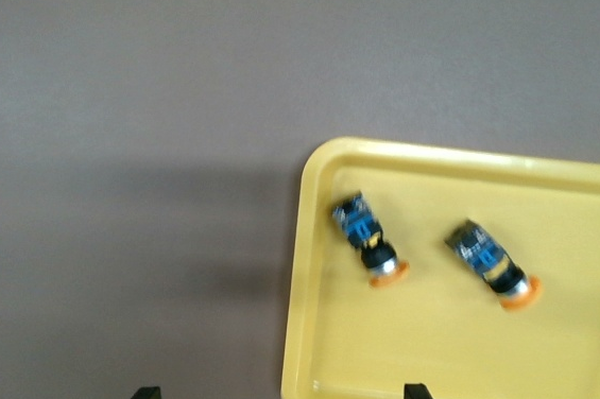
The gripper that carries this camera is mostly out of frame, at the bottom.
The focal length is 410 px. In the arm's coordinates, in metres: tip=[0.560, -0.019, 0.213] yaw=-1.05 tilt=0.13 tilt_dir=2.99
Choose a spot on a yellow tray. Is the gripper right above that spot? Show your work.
Yellow tray: pixel (545, 378)
Spot straight below the gripper: (313, 263)
Offset right in the image ≈ 0.218 m
Offset up in the image ≈ -0.117 m
Image right, in the arm's axes = (cos(yaw), sin(yaw)) = (cos(-1.05), sin(-1.05)) = (0.498, -0.867)
Image up, in the arm's axes = (-sin(yaw), cos(yaw)) = (0.867, 0.498)
Move = offset right × image right + offset up × image up = 0.218 × (0.498, -0.867) + (-0.117) × (0.867, 0.498) = (0.007, -0.247) m
Target = tip + move = (0.560, -0.019) + (0.007, -0.247) = (0.567, -0.266) m
Length of the move = √(0.007² + (-0.247)²) = 0.247 m
Lined up (within 0.02 m)? 0.247 ≥ 0.02, so no
